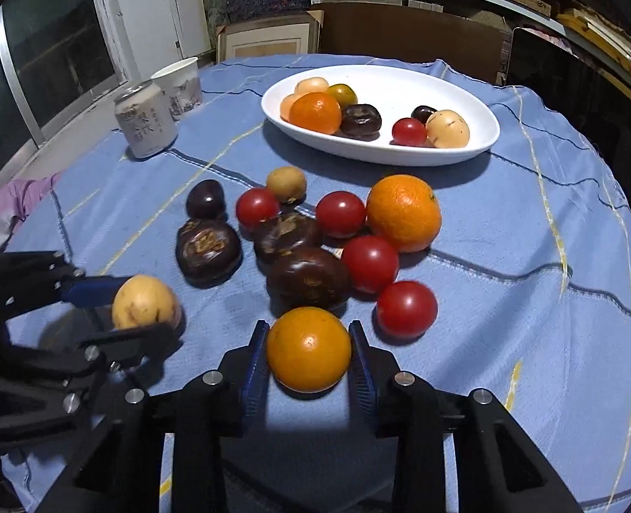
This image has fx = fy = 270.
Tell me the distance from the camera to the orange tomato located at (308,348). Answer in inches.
about 3.8 in
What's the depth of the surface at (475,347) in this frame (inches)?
about 4.7 in
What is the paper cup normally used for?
Holding drinks
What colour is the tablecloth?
The tablecloth is blue.
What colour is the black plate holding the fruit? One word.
White
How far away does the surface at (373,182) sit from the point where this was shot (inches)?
about 8.0 in
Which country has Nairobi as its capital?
Kenya
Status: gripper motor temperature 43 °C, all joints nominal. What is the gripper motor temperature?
The gripper motor temperature is 43 °C.
